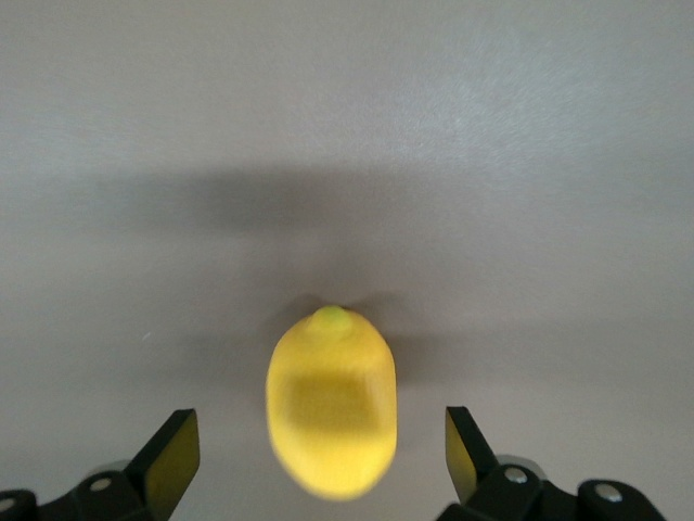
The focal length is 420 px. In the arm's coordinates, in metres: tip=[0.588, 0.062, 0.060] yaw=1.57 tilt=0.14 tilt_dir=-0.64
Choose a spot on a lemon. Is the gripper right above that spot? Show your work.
Lemon: pixel (331, 373)
Spot straight below the gripper: (326, 397)
Error right in the picture ≈ 0.002 m
Error up in the picture ≈ 0.009 m
Picture right, in the arm's axes = (cos(yaw), sin(yaw)) = (cos(1.57), sin(1.57)) = (0.001, 1.000)
Picture up, in the arm's axes = (-sin(yaw), cos(yaw)) = (-1.000, 0.001)
Move = error right × picture right + error up × picture up = 0.002 × (0.001, 1.000) + 0.009 × (-1.000, 0.001) = (-0.009, 0.002) m
Target = tip + move = (0.588, 0.062) + (-0.009, 0.002) = (0.579, 0.064) m
Distance to move = √((-0.009)² + 0.002²) = 0.009 m
Lined up (within 0.02 m)? 0.009 < 0.02, so yes
